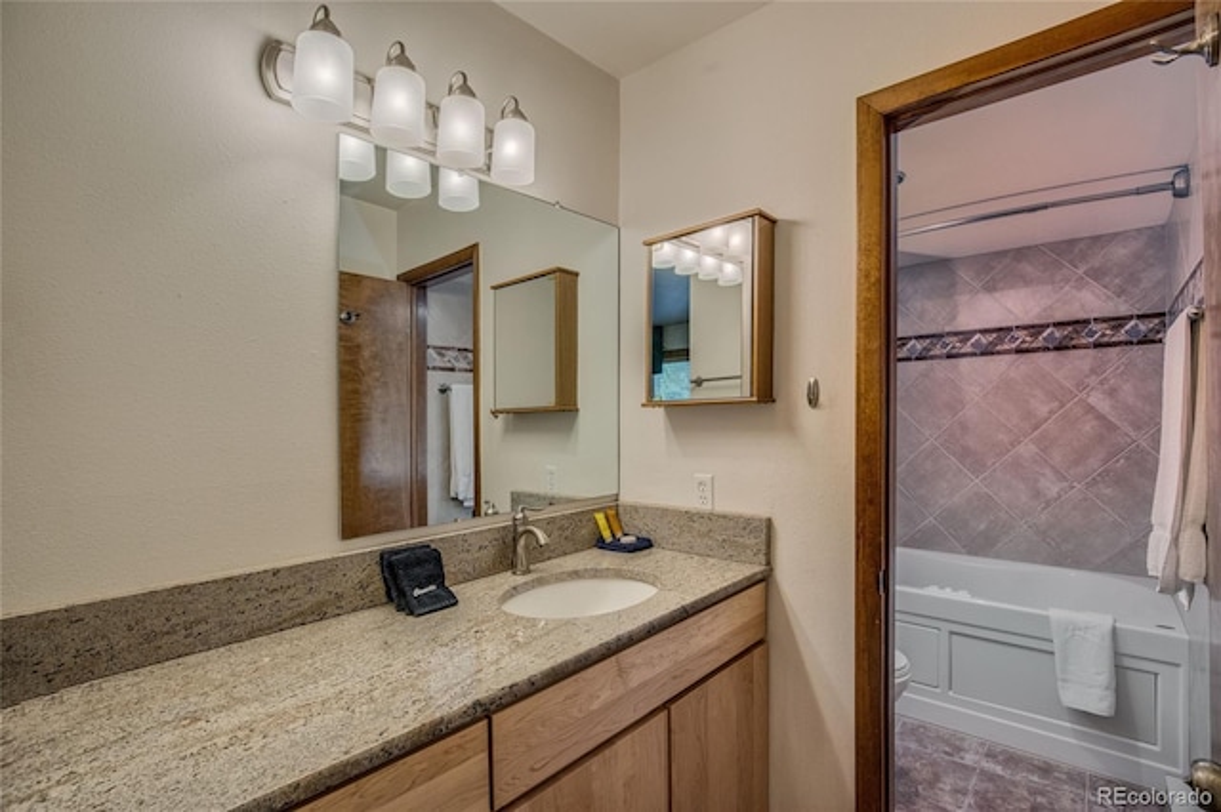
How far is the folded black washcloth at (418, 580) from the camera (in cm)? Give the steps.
Opposite edges: (409, 546), (426, 614)
Actual size ≈ 16.4 cm
Size in the image = √((426 - 409)² + (614 - 546)²) = 70 px
Focal length ≈ 560 px
Depth = focal length × actual size / size in the image = 560 × 16.4 / 70 = 131.2 cm
